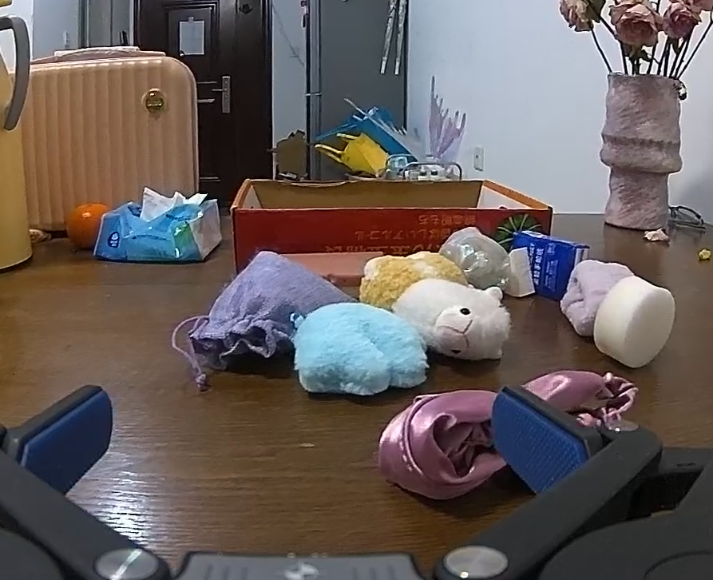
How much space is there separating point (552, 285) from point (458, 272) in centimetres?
12.0

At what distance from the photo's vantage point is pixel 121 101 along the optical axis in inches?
27.53

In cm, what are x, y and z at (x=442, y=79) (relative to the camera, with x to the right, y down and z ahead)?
(40.6, -95.3, 259.9)

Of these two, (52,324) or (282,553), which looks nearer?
(282,553)

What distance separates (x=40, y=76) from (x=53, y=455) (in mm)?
729

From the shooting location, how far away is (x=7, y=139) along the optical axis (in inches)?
21.80

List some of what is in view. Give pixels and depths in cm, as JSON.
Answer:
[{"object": "purple drawstring pouch", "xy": [263, 307], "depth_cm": 40.4}, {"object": "white-and-yellow sheep toy", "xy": [449, 309], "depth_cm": 39.3}, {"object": "open red cardboard box", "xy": [386, 214], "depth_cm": 57.6}, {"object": "blue plush", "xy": [359, 349], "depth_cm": 35.8}]

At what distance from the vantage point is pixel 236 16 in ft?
15.005

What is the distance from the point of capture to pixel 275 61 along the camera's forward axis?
4.734 metres

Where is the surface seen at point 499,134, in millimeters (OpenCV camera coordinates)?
(503, -530, 1989)

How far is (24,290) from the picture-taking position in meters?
0.526

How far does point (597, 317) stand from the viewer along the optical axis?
0.397 metres

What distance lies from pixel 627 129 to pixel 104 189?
2.503ft

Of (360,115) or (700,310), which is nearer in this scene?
(700,310)

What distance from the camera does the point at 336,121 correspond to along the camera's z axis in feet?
10.720

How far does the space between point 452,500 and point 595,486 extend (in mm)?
195

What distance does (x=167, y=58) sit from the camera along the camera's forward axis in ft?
2.309

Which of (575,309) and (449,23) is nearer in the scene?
(575,309)
